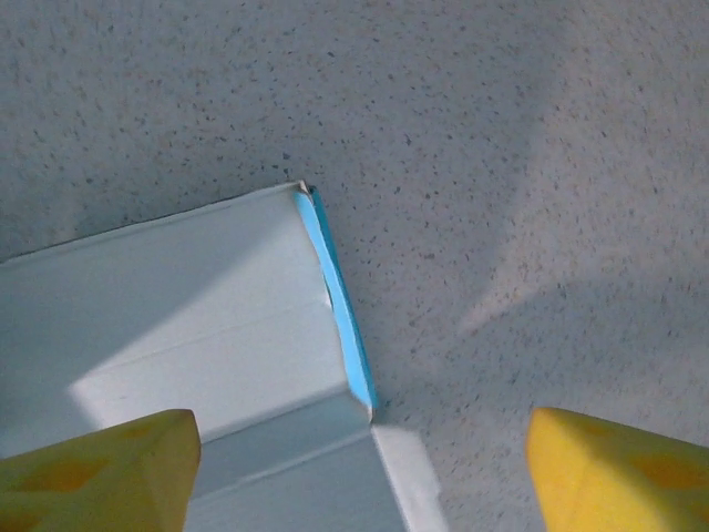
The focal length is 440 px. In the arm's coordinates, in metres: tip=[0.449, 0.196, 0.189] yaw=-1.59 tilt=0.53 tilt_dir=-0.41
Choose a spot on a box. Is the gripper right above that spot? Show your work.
Box: at (213, 310)
Spot straight below the gripper: (299, 337)
Offset right in the image ≈ -0.050 m
Offset up in the image ≈ 0.017 m
Image right, in the arm's axes = (cos(yaw), sin(yaw)) = (cos(-1.59), sin(-1.59)) = (-0.019, -1.000)
Image up, in the arm's axes = (-sin(yaw), cos(yaw)) = (1.000, -0.019)
Move = offset right × image right + offset up × image up = -0.050 × (-0.019, -1.000) + 0.017 × (1.000, -0.019) = (0.018, 0.050) m
New position = tip + move = (0.449, 0.196) + (0.018, 0.050) = (0.467, 0.246) m
Distance to move = √(0.018² + 0.050²) = 0.053 m
Lined up (within 0.02 m)? 0.053 ≥ 0.02, so no
